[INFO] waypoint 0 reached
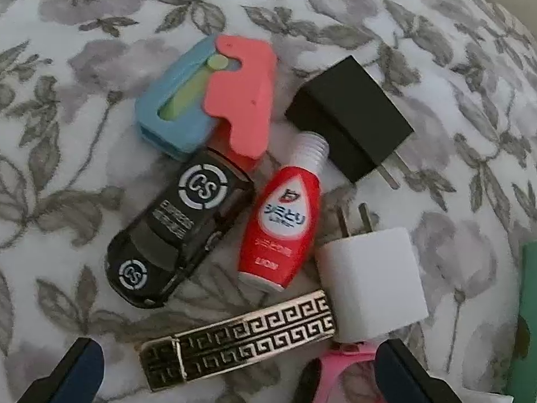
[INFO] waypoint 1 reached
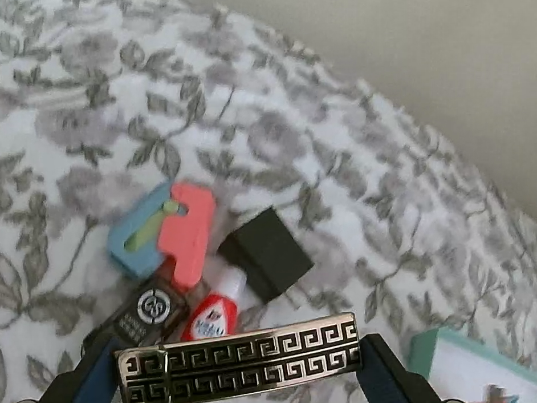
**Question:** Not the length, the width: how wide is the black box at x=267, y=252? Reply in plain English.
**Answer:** About 1.6 inches, judging by the image.

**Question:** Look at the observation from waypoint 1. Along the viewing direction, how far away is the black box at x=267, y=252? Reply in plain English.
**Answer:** The depth is 8.5 inches.

